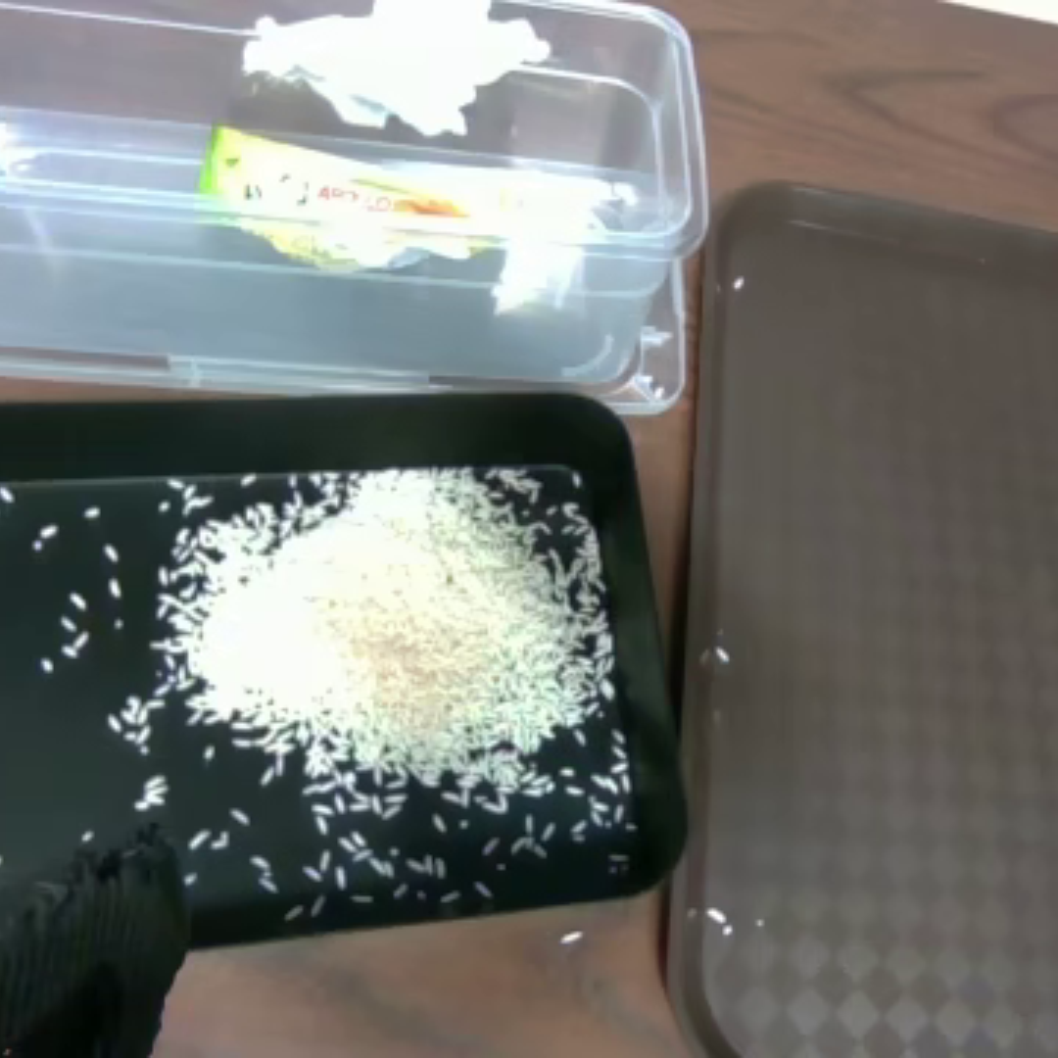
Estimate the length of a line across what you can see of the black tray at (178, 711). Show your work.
Real span ≈ 18.8 cm
Edges: (141, 402), (206, 945)
Span in pixels = √((206 - 141)² + (945 - 402)²) = 547 px
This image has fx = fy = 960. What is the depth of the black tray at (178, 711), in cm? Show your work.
Depth = focal length · real span / span in pixels = 960 · 18.8 / 547 = 33.0 cm
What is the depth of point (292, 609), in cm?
35.0
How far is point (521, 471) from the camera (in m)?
0.39
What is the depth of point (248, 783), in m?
0.32
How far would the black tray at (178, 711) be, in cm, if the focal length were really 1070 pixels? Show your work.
Depth = focal length · real span / span in pixels = 1070 · 18.8 / 547 = 36.8 cm
